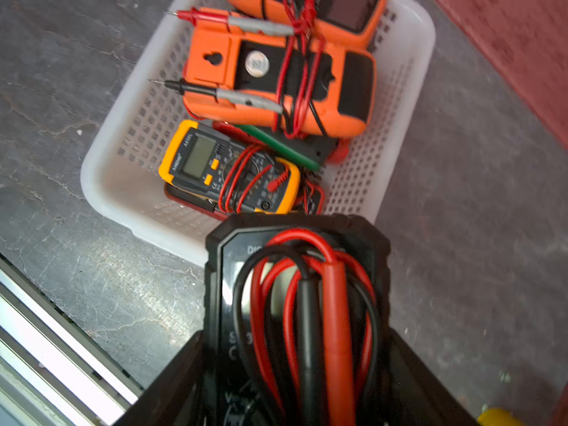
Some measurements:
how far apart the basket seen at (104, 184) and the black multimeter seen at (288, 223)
Approximately 8.3 in.
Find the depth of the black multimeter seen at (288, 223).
That's 3.2 in.
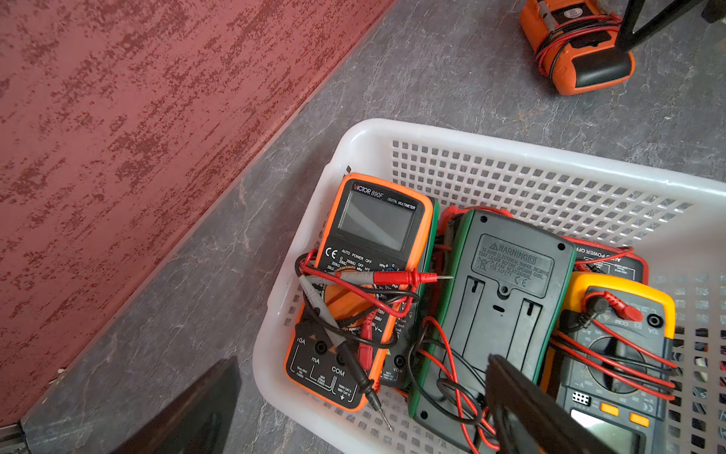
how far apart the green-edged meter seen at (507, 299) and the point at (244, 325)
Approximately 12.2 in.
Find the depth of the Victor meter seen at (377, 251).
That's 7.9 in.
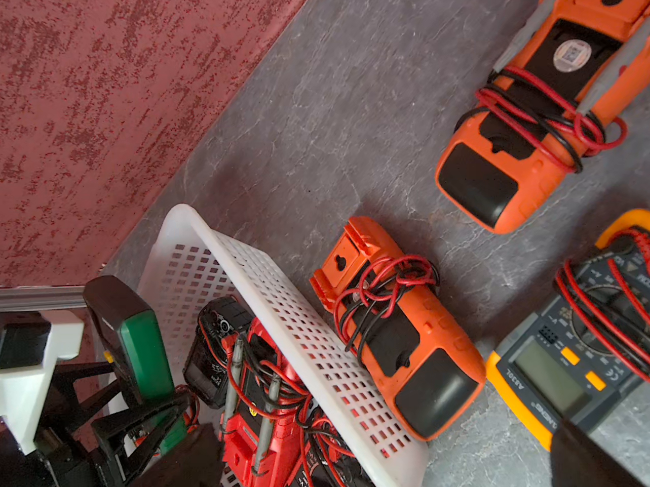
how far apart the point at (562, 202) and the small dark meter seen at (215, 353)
Approximately 14.5 in.
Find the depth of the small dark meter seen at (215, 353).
That's 15.8 in.
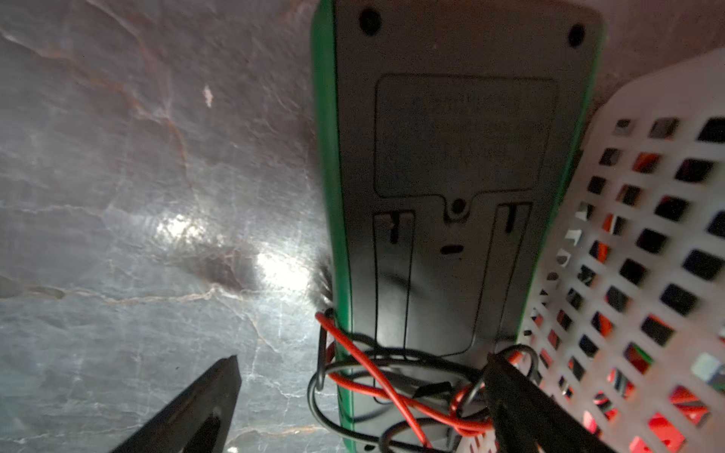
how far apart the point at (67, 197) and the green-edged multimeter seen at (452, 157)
Approximately 5.1 in.
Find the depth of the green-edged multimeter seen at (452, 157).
That's 3.1 in.
